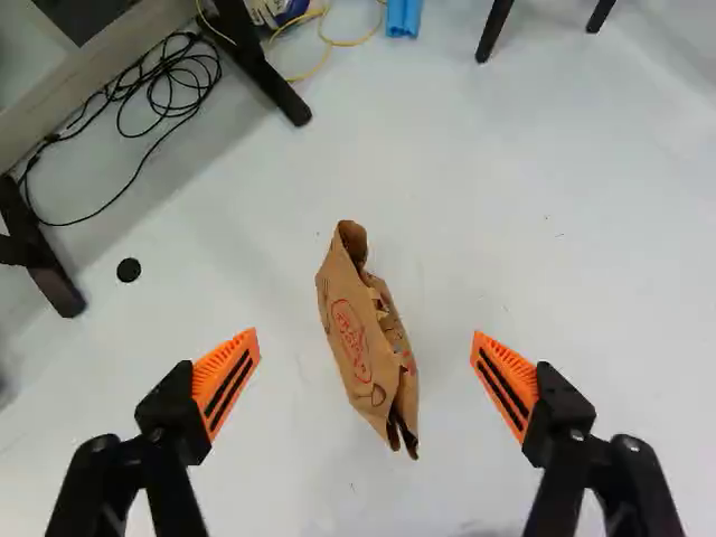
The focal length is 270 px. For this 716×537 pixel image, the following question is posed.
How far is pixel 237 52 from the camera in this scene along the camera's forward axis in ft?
2.844

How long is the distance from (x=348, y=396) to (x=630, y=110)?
48.55 inches

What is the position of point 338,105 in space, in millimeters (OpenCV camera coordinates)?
(-97, -559, 853)

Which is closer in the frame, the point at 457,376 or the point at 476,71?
the point at 457,376

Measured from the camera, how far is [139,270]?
2.547ft

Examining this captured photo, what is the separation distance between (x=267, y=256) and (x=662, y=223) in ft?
3.823

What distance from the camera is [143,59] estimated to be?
91.1 cm

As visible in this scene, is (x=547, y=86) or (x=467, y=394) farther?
(x=547, y=86)

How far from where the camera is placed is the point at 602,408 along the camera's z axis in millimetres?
685

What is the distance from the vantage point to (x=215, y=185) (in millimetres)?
817

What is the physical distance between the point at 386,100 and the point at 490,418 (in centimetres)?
98.3

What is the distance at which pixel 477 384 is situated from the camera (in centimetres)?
70.0

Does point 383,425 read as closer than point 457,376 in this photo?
Yes

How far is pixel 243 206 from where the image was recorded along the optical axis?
2.629ft

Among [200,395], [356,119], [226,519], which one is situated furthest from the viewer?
[356,119]

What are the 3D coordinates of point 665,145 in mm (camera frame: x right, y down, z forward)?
(935, -423, 807)

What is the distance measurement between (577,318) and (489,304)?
243mm

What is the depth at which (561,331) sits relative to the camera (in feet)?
2.364

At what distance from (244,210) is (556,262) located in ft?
3.012

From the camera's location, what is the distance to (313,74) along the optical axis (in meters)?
0.878

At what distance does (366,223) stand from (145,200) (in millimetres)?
687

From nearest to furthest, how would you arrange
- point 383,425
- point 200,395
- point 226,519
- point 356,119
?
point 200,395
point 383,425
point 226,519
point 356,119

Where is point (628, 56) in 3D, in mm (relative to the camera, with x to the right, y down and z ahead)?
(886, -764, 864)
